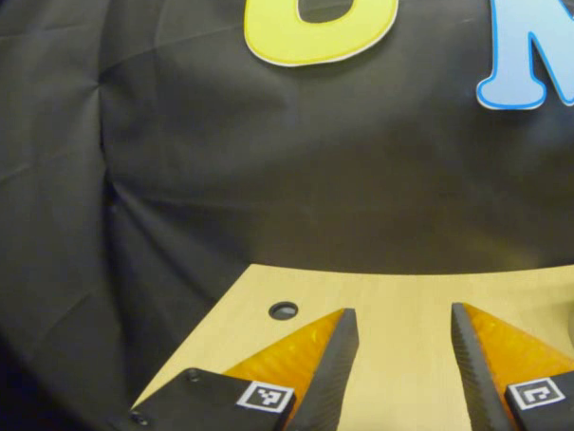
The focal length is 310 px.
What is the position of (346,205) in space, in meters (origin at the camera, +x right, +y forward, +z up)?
(0.110, 0.555, 0.021)

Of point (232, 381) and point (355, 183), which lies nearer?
point (232, 381)

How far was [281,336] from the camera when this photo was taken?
19.95 inches

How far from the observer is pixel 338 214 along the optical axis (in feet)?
1.869

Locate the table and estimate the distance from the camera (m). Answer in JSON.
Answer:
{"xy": [402, 300], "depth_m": 0.523}

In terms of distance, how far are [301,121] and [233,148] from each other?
159 millimetres

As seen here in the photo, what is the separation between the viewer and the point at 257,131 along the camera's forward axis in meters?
0.560

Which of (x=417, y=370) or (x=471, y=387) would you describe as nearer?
(x=471, y=387)

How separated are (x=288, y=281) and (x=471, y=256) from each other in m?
0.386

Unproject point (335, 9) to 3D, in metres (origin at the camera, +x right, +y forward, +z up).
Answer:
(0.048, 0.415, 0.404)

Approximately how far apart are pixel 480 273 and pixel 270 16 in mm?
716

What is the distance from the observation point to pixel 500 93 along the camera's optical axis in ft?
1.157

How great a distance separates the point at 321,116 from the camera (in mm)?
501

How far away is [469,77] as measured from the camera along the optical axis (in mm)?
373

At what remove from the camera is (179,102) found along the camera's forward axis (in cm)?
61.0

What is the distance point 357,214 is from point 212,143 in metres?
0.339

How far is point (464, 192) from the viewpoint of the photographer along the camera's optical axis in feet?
1.497

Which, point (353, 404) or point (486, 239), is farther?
point (486, 239)
